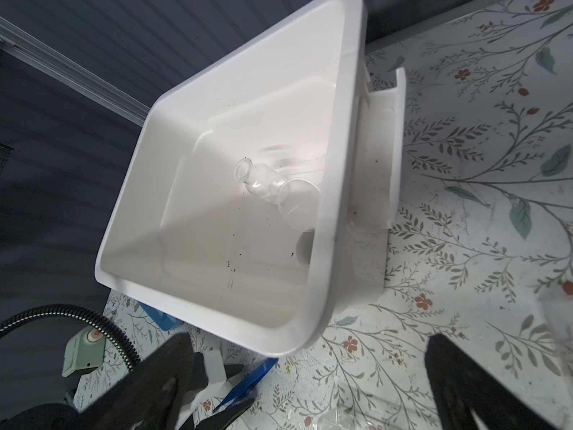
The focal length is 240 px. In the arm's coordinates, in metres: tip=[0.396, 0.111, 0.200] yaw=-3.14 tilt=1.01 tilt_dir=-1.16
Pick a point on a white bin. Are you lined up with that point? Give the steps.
White bin: pixel (196, 251)
Where the gripper would land if lowered straight down: (408, 332)
Offset right in the image ≈ -0.288 m
Offset up in the image ≈ 0.107 m
Image right, in the arm's axes = (cos(yaw), sin(yaw)) = (cos(-3.14), sin(-3.14)) = (-1.000, -0.002)
Image up, in the arm's axes = (-sin(yaw), cos(yaw)) = (0.002, -1.000)
Move = offset right × image right + offset up × image up = -0.288 × (-1.000, -0.002) + 0.107 × (0.002, -1.000) = (0.288, -0.106) m
Goal = tip + move = (0.396, 0.111) + (0.288, -0.106) = (0.684, 0.005) m
Distance to move = √(0.288² + (-0.106)²) = 0.307 m
Lined up (within 0.02 m)? 0.307 ≥ 0.02, so no
